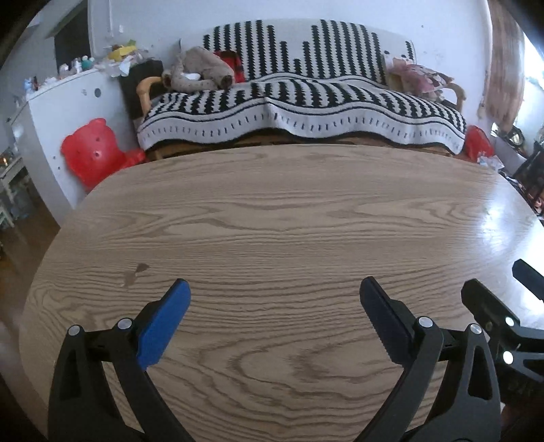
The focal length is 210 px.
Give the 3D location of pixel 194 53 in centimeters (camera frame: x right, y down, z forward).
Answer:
(-44.3, -94.7, 83.8)

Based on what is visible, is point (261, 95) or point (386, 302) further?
point (261, 95)

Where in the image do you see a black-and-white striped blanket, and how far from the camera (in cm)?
[299, 99], 71.2 cm

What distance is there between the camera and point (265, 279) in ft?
0.638

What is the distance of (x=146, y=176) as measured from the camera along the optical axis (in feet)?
1.198

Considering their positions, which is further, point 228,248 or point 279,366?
point 228,248

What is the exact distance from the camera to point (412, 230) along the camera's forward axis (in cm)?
22.3

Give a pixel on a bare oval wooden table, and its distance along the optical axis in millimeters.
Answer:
[272,211], 263 millimeters

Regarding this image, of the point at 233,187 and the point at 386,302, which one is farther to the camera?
the point at 233,187

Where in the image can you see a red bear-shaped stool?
[92,150]

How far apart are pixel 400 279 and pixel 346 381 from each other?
0.371ft

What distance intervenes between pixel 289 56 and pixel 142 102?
2.840 ft

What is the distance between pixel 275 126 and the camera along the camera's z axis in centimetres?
74.8

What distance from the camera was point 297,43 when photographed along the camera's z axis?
0.929 metres

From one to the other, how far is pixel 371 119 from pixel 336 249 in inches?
29.50

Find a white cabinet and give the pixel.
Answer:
(65, 112)

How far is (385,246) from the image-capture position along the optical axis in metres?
0.210

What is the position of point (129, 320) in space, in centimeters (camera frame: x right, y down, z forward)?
(-5.9, 4.1, 6.4)

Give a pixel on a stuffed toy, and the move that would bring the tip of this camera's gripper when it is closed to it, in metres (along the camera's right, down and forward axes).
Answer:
[201,70], offset (-0.390, -0.851, 0.740)

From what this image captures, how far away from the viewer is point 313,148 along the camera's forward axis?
0.383 metres

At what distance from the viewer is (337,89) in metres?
0.732

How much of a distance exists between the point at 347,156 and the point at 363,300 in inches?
12.42
